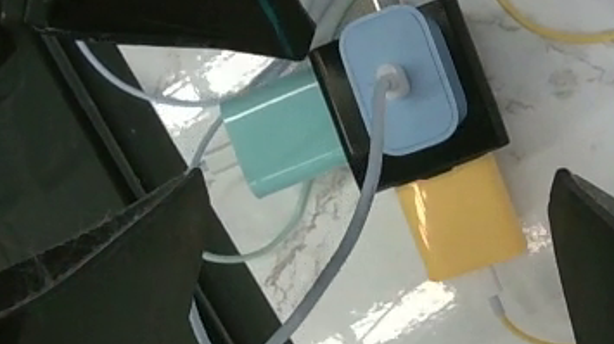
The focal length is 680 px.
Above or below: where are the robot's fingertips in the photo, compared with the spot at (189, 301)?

The robot's fingertips appear above the spot at (189, 301) in the photo.

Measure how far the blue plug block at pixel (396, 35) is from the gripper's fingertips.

Around 63 mm to the blue plug block at pixel (396, 35).

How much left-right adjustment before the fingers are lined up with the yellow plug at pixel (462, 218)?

It comes to 33 mm right.

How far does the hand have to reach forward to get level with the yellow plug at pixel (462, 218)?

Approximately 54 mm.

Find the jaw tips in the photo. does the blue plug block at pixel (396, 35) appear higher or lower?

The blue plug block at pixel (396, 35) is higher in the photo.

